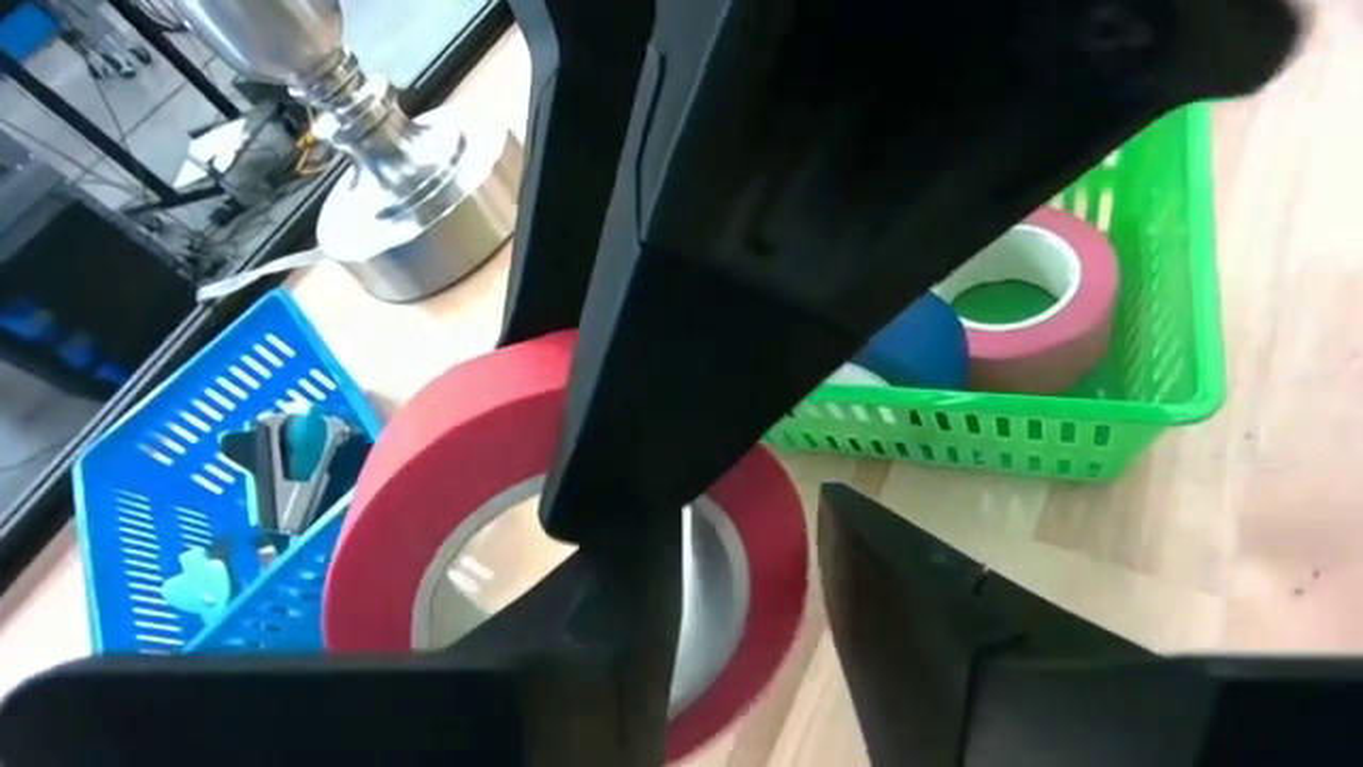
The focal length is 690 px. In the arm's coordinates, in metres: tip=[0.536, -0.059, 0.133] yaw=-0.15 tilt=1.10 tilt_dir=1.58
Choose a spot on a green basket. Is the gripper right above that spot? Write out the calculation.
Green basket: at (1061, 437)
Where the gripper would land: (750, 510)
Gap right in the image: about 0.066 m
Gap up in the image: about 0.044 m
Image right, in the arm's axes = (cos(yaw), sin(yaw)) = (cos(-0.15), sin(-0.15)) = (0.989, -0.149)
Image up, in the arm's axes = (-sin(yaw), cos(yaw)) = (0.149, 0.989)
Move = gap right * image right + gap up * image up = 0.066 * (0.989, -0.149) + 0.044 * (0.149, 0.989) = (0.072, 0.034) m
New position = tip + move = (0.536, -0.059) + (0.072, 0.034) = (0.608, -0.025) m
Distance to move = sqrt(0.072^2 + 0.034^2) = 0.080 m
Lined up (within 0.02 m)? 0.080 >= 0.02, so no
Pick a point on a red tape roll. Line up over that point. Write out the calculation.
Red tape roll: at (465, 444)
Where the gripper would land: (750, 510)
Gap right in the image: about -0.025 m
Gap up in the image: about -0.012 m, after correcting for the viewing angle (in raw pixels, the point is above the landing spot)
Image right, in the arm's axes = (cos(yaw), sin(yaw)) = (cos(-0.15), sin(-0.15)) = (0.989, -0.149)
Image up, in the arm's axes = (-sin(yaw), cos(yaw)) = (0.149, 0.989)
Move = gap right * image right + gap up * image up = -0.025 * (0.989, -0.149) + (-0.012) * (0.149, 0.989) = (-0.027, -0.008) m
New position = tip + move = (0.536, -0.059) + (-0.027, -0.008) = (0.509, -0.067) m
Distance to move = sqrt((-0.027)^2 + (-0.008)^2) = 0.028 m
Lined up already (within 0.02 m)? 0.028 >= 0.02, so no
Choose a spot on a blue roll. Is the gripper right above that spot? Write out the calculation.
Blue roll: at (910, 354)
Where the gripper would land: (750, 510)
Gap right in the image: about 0.036 m
Gap up in the image: about 0.069 m
Image right, in the arm's axes = (cos(yaw), sin(yaw)) = (cos(-0.15), sin(-0.15)) = (0.989, -0.149)
Image up, in the arm's axes = (-sin(yaw), cos(yaw)) = (0.149, 0.989)
Move = gap right * image right + gap up * image up = 0.036 * (0.989, -0.149) + 0.069 * (0.149, 0.989) = (0.046, 0.063) m
New position = tip + move = (0.536, -0.059) + (0.046, 0.063) = (0.582, 0.004) m
Distance to move = sqrt(0.046^2 + 0.063^2) = 0.078 m
Lined up (within 0.02 m)? 0.078 >= 0.02, so no
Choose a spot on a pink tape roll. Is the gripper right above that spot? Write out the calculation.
Pink tape roll: at (1033, 354)
Where the gripper would land: (750, 510)
Gap right in the image: about 0.070 m
Gap up in the image: about 0.076 m
Image right, in the arm's axes = (cos(yaw), sin(yaw)) = (cos(-0.15), sin(-0.15)) = (0.989, -0.149)
Image up, in the arm's axes = (-sin(yaw), cos(yaw)) = (0.149, 0.989)
Move = gap right * image right + gap up * image up = 0.070 * (0.989, -0.149) + 0.076 * (0.149, 0.989) = (0.081, 0.065) m
New position = tip + move = (0.536, -0.059) + (0.081, 0.065) = (0.617, 0.006) m
Distance to move = sqrt(0.081^2 + 0.065^2) = 0.104 m
Lined up (within 0.02 m)? 0.104 >= 0.02, so no
